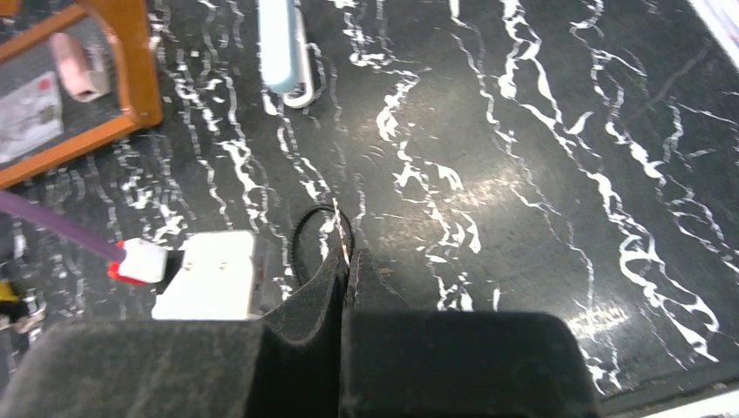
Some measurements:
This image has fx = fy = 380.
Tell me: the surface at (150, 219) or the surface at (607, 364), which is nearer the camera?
surface at (607, 364)
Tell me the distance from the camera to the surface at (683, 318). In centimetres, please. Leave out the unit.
26.1
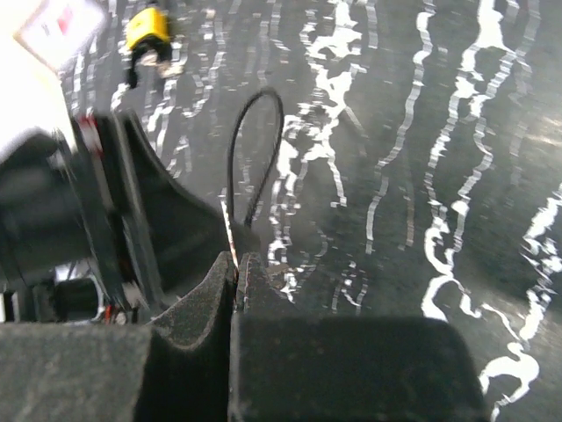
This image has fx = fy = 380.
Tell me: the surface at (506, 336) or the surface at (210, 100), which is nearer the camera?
surface at (506, 336)
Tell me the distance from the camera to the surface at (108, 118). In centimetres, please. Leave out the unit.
18.0
